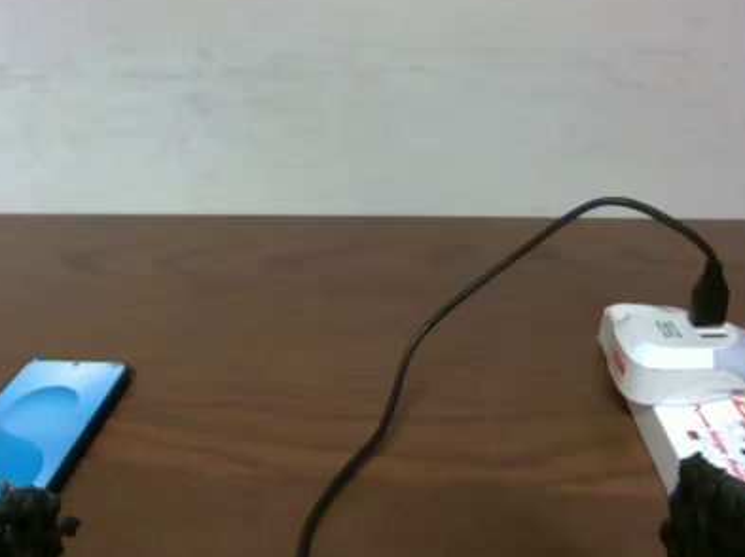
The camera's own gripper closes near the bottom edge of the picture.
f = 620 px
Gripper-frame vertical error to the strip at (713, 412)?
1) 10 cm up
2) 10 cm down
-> 2
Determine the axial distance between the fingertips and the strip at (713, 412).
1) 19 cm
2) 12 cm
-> 1
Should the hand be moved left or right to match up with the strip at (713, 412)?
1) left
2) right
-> 2
